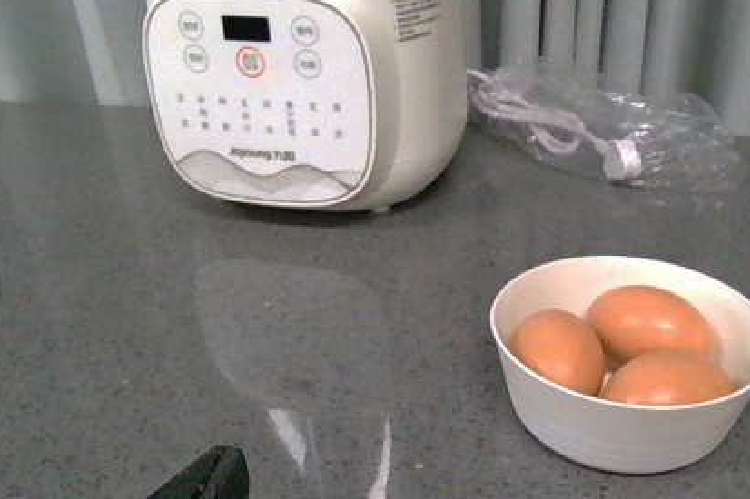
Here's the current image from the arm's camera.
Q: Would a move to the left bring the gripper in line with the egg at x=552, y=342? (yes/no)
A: No
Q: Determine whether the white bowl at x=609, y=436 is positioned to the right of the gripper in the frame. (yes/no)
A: Yes
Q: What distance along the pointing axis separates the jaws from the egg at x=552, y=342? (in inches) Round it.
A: 7in
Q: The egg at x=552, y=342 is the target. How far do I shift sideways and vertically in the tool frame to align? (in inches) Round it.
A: 1in right and 4in down
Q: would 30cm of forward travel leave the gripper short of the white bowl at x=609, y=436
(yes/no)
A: No
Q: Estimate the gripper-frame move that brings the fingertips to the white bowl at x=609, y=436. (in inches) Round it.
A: 2in right, 4in down and 5in forward
